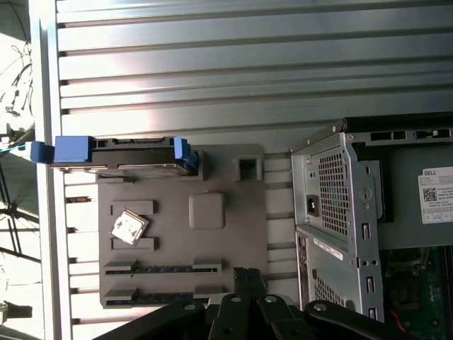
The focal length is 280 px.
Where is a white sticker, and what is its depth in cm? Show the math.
Pixel: (438, 195)
Edges: (435, 168), (435, 223)
Size in pixels = 223 - 168 = 55 px
Real size ≈ 4.3 cm
Distance from the camera = focal length · real size / size in pixels = 280 · 4.3 / 55 = 21.9 cm
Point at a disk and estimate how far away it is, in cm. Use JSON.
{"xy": [135, 151], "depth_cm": 21.8}
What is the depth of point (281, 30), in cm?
38.3
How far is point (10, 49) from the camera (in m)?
1.219
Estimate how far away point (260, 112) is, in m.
0.379
